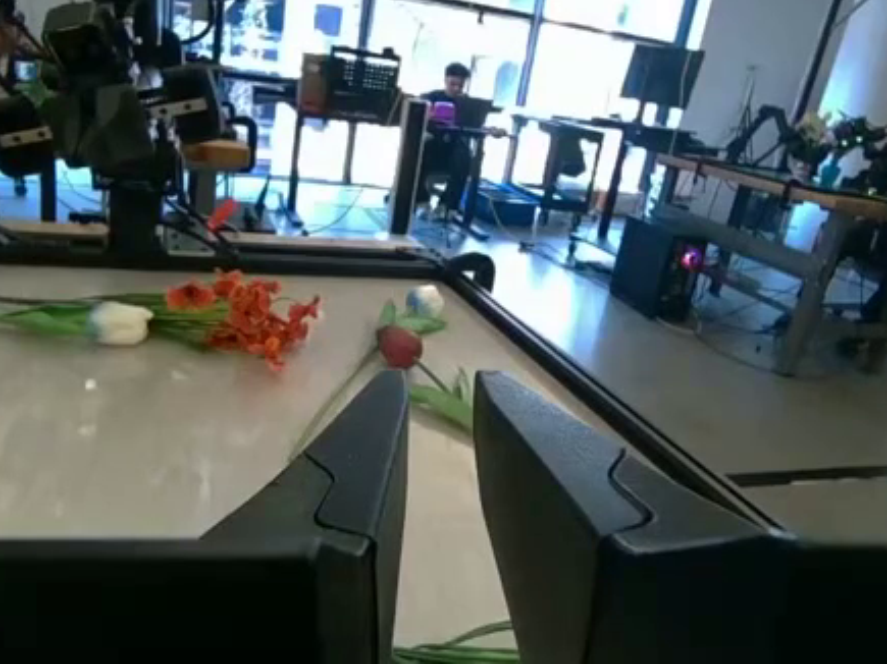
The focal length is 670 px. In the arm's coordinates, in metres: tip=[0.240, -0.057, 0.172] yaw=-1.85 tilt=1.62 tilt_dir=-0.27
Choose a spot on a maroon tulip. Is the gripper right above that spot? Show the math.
Maroon tulip: pixel (398, 341)
Where the gripper would land: below the picture
Offset right in the picture ≈ 0.017 m
Offset up in the picture ≈ 0.413 m
Picture right, in the arm's axes = (cos(yaw), sin(yaw)) = (cos(-1.85), sin(-1.85)) = (-0.276, -0.961)
Picture up, in the arm's axes = (-sin(yaw), cos(yaw)) = (0.961, -0.276)
Move = offset right × picture right + offset up × picture up = 0.017 × (-0.276, -0.961) + 0.413 × (0.961, -0.276) = (0.392, -0.130) m
Target = tip + move = (0.240, -0.057) + (0.392, -0.130) = (0.632, -0.187) m
Length of the move = √(0.392² + (-0.130)²) = 0.413 m
Lined up (within 0.02 m)? 0.413 ≥ 0.02, so no
